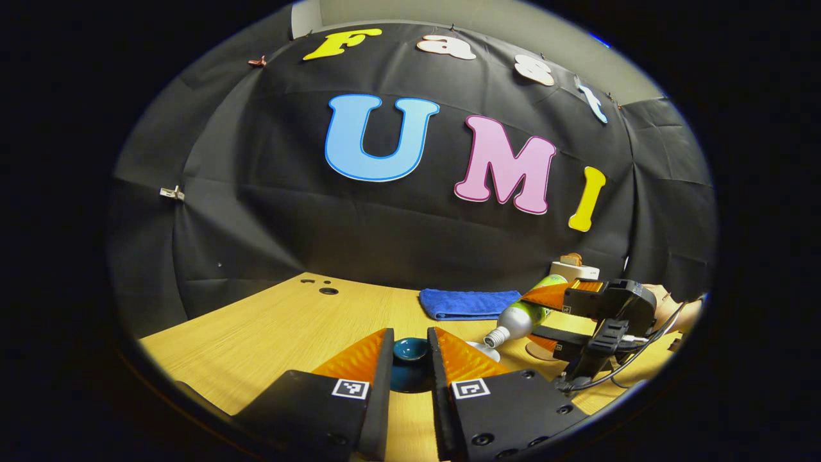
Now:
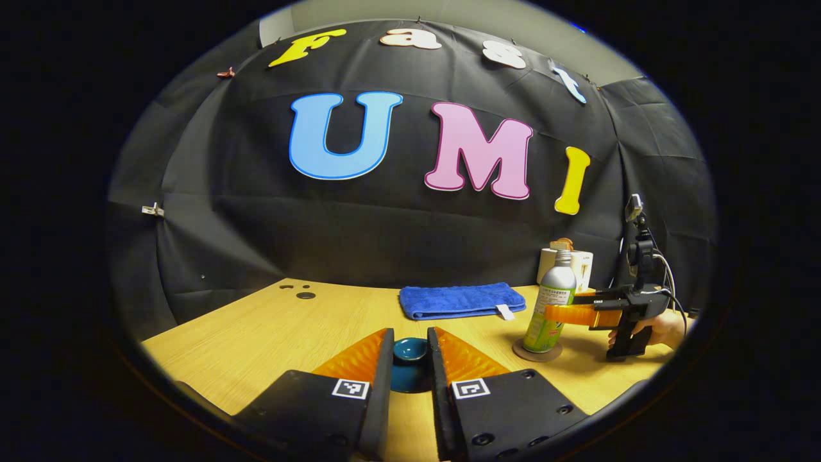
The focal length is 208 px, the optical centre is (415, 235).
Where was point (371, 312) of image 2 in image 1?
[394, 310]
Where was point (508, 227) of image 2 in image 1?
[525, 239]
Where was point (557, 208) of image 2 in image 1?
[570, 224]
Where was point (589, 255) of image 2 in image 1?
[595, 271]
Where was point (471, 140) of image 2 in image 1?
[499, 155]
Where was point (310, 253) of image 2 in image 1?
[335, 250]
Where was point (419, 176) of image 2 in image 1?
[449, 185]
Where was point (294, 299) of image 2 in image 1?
[317, 295]
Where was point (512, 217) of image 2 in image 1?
[529, 231]
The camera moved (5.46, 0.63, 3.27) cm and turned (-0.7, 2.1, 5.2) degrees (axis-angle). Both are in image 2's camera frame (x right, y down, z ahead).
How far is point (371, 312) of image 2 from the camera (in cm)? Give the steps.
In image 1: (394, 310)
Lens distortion: too large to triangulate
Depth ≈ 46.1 cm
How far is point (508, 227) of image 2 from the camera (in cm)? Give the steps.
In image 1: (525, 239)
Lens distortion: too large to triangulate
Depth ≈ 67.8 cm
